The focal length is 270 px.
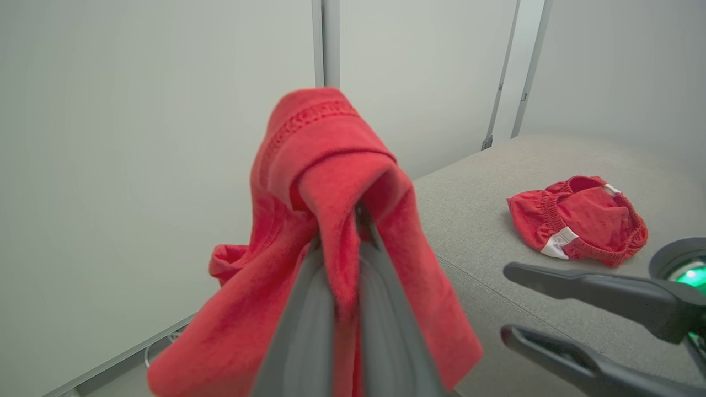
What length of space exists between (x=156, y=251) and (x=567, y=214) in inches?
29.75

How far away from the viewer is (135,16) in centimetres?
40.1

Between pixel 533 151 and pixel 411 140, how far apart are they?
1.312 feet

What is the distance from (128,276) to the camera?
0.530 metres

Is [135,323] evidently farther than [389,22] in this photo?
No

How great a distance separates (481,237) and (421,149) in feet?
2.297

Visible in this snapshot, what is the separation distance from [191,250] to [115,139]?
0.278 m

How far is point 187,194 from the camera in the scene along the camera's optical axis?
21.84 inches

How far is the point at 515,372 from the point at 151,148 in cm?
67.9

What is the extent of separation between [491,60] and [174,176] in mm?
1336

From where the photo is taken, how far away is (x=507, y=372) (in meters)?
0.358

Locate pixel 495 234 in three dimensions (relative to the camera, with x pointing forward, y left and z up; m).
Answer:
(0.452, -0.242, -0.076)

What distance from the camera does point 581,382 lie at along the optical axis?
88mm

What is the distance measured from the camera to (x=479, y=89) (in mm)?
1240

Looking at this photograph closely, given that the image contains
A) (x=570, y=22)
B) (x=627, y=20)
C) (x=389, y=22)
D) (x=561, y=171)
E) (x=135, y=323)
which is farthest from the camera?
(x=570, y=22)

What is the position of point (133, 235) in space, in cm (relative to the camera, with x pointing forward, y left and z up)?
(51.1, 42.5, -9.0)

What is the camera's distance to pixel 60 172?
0.407 meters

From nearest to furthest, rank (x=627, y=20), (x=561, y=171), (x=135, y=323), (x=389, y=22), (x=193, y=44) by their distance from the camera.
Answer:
(x=193, y=44)
(x=135, y=323)
(x=561, y=171)
(x=389, y=22)
(x=627, y=20)

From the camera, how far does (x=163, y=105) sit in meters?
0.470

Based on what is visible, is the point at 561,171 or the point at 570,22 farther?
the point at 570,22

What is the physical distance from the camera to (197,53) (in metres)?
0.476

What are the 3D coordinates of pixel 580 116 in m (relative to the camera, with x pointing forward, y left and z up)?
(1.074, -0.939, 0.303)

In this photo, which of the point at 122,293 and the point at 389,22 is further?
the point at 389,22
